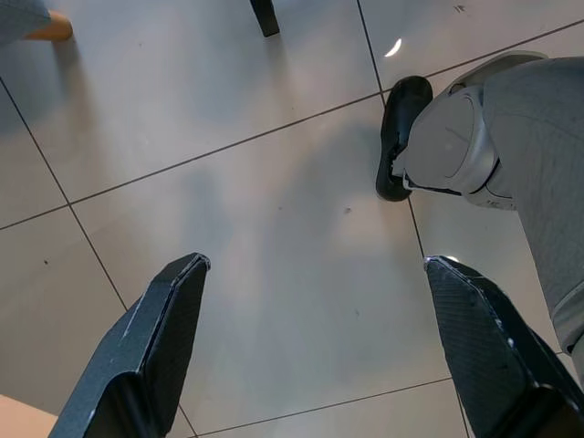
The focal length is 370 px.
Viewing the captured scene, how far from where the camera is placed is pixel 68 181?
2.128 feet

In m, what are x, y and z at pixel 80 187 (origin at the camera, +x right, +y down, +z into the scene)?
(-0.380, -0.052, 0.651)

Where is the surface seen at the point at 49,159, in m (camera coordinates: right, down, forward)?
(-0.428, -0.100, 0.641)

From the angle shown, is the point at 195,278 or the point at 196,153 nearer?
the point at 195,278

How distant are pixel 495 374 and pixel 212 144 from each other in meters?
0.59

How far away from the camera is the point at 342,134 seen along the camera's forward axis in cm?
59.5

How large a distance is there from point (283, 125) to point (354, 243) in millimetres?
231

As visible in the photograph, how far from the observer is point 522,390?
0.219 feet

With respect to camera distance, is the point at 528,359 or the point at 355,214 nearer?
the point at 528,359

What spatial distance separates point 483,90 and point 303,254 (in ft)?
1.50

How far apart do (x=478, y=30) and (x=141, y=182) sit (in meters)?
0.58

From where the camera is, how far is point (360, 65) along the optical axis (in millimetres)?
562

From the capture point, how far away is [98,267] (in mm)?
694

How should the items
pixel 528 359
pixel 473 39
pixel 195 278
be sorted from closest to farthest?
pixel 528 359 < pixel 195 278 < pixel 473 39

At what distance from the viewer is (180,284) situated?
8.6cm

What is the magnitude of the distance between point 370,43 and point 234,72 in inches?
8.38

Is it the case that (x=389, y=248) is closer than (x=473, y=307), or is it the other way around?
(x=473, y=307)

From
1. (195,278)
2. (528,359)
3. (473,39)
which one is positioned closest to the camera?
(528,359)

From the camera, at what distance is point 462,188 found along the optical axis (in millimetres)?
266

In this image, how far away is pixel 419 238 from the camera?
0.63m

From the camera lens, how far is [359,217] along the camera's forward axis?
626 mm

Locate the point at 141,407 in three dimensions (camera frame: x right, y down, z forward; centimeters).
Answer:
(-2.9, 3.6, 6.9)

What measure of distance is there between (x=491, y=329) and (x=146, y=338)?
0.228 ft
